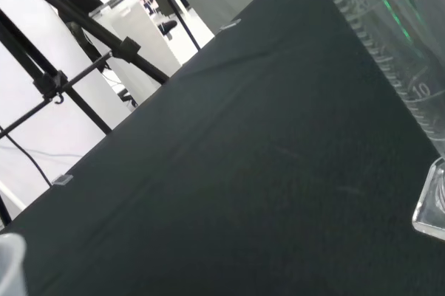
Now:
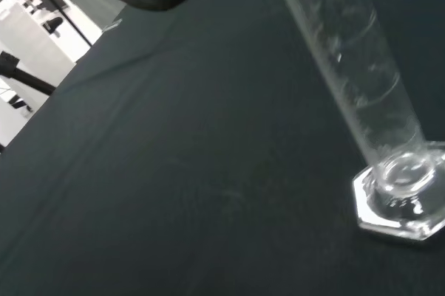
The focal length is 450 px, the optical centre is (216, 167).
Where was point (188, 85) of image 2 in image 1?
[307, 81]
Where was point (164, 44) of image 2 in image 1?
[284, 42]
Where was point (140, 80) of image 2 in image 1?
[255, 74]
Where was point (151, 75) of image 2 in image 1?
[268, 70]
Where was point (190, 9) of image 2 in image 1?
[315, 10]
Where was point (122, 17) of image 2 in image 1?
[241, 17]
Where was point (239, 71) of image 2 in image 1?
[367, 70]
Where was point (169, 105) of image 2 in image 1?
[285, 99]
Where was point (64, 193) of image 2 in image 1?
[169, 171]
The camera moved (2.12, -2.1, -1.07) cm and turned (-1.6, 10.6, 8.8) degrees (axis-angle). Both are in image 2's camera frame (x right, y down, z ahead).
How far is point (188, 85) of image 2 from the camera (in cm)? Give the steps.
Same point in image 1: (307, 81)
Lens distortion: small
Without the rotation = (307, 81) rotated by (1.6, -10.6, -8.8) degrees = (208, 63)
Shift in y = 63 − 85 = -22 px
Pixels from centre = 63 − 167 = -104 px
Depth = (focal length × move down − pixels from centre × move ahead) ÷ shift = (450 × (-2.1) − (-104) × (-1.07)) ÷ (-22) = (-945 − 111.28) ÷ (-22) = -1056.28 ÷ (-22) = 48.0 cm
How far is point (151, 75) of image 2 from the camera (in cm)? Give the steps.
Same point in image 1: (268, 70)
Lens distortion: small
Without the rotation = (268, 70) rotated by (1.6, -10.6, -8.8) degrees = (168, 56)
Shift in y = 56 − 75 = -19 px
Pixels from centre = 56 − 167 = -111 px
Depth = (focal length × move down − pixels from centre × move ahead) ÷ shift = (450 × (-2.1) − (-111) × (-1.07)) ÷ (-19) = (-945 − 118.77) ÷ (-19) = -1063.77 ÷ (-19) = 56.0 cm
